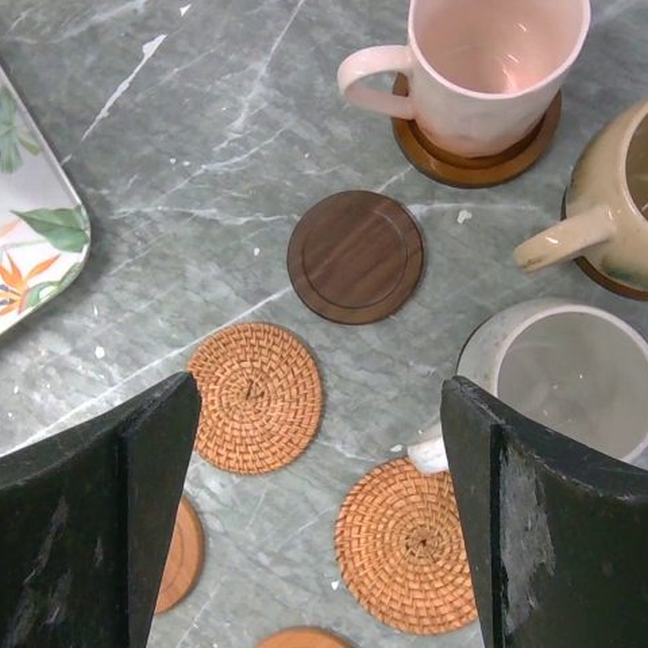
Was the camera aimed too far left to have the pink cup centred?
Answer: yes
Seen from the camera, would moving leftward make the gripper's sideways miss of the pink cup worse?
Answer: yes
